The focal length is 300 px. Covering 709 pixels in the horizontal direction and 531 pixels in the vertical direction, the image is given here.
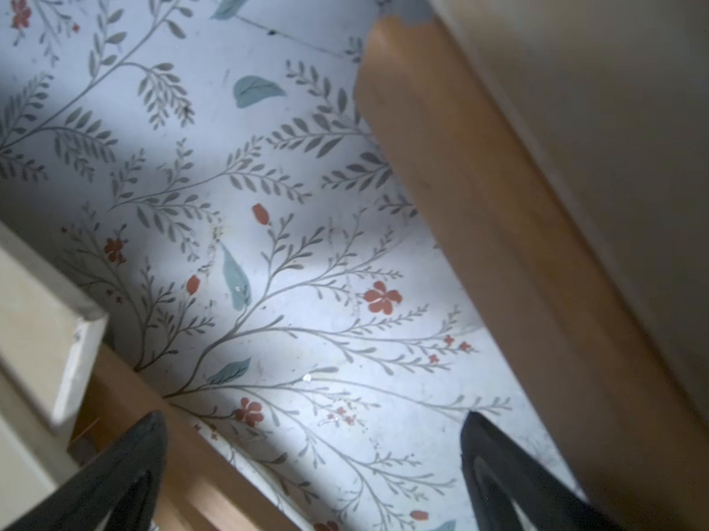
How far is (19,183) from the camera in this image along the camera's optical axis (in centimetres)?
14.0

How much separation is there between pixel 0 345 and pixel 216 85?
12.7 cm

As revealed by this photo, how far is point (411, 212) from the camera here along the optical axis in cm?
12.7

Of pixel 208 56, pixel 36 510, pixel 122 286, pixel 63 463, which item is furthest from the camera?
pixel 122 286

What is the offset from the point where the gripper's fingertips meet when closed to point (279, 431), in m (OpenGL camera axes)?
(-0.028, -0.031, -0.057)

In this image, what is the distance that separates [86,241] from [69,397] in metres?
0.09

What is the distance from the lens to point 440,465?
0.15 metres

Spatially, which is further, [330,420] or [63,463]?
[330,420]

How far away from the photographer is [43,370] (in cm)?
9.2

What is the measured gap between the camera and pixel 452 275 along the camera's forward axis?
13.0 cm

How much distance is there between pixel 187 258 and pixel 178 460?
0.09m

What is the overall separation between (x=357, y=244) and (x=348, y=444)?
9.3cm

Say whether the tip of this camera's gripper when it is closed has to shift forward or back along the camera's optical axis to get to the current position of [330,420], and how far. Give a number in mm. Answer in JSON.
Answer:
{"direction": "forward", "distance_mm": 53}

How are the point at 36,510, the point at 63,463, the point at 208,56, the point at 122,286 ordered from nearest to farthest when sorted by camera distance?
the point at 36,510, the point at 63,463, the point at 208,56, the point at 122,286

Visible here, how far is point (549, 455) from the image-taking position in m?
0.14

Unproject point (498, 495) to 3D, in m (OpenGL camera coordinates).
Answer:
(0.038, -0.059, -0.088)

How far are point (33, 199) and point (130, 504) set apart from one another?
163 mm

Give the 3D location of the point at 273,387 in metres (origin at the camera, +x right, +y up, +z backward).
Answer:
(-0.042, -0.058, -0.148)

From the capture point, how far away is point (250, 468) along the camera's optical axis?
0.16 meters

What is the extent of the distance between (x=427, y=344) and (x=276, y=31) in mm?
138

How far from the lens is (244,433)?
0.505ft

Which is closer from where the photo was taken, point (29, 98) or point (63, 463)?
point (63, 463)

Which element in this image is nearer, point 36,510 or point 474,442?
point 36,510

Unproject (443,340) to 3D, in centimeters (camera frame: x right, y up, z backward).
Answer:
(3.7, -3.0, -13.5)

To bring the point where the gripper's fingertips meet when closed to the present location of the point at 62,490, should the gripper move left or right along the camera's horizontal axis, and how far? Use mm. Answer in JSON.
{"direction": "left", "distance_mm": 53}

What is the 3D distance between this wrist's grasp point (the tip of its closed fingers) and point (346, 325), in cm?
5.0

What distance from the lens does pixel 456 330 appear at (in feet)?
0.44
